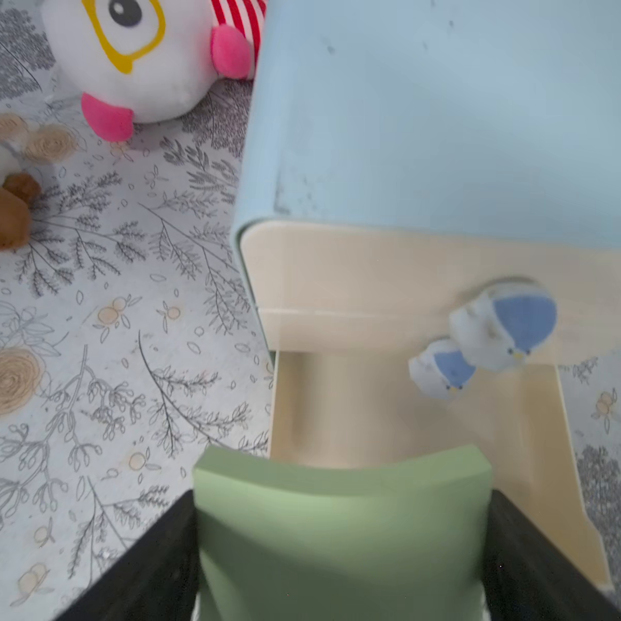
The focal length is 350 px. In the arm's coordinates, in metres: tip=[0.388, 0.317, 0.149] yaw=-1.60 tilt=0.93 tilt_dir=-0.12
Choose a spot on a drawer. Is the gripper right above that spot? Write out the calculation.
Drawer: pixel (352, 417)
Spot straight below the gripper: (344, 509)
Error right in the image ≈ 0.021 m
Error up in the image ≈ 0.047 m
Image right, in the arm's axes = (cos(yaw), sin(yaw)) = (cos(-1.60), sin(-1.60)) = (-0.029, -1.000)
Image up, in the arm's axes = (-sin(yaw), cos(yaw)) = (1.000, -0.029)
Move = error right * image right + error up * image up = 0.021 * (-0.029, -1.000) + 0.047 * (1.000, -0.029) = (0.046, -0.022) m
New position = tip + move = (0.388, 0.317) + (0.046, -0.022) = (0.434, 0.295) m
Distance to move = sqrt(0.046^2 + (-0.022)^2) = 0.051 m
Lined up (within 0.02 m)? 0.051 >= 0.02, so no
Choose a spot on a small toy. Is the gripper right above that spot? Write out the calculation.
Small toy: pixel (145, 55)
Spot straight below the gripper: (344, 509)
Error right in the image ≈ -0.135 m
Error up in the image ≈ 0.257 m
Image right, in the arm's axes = (cos(yaw), sin(yaw)) = (cos(-1.60), sin(-1.60)) = (-0.029, -1.000)
Image up, in the arm's axes = (-sin(yaw), cos(yaw)) = (1.000, -0.029)
Move = error right * image right + error up * image up = -0.135 * (-0.029, -1.000) + 0.257 * (1.000, -0.029) = (0.261, 0.128) m
New position = tip + move = (0.388, 0.317) + (0.261, 0.128) = (0.649, 0.445) m
Distance to move = sqrt(0.261^2 + 0.128^2) = 0.291 m
Lined up (within 0.02 m)? 0.291 >= 0.02, so no
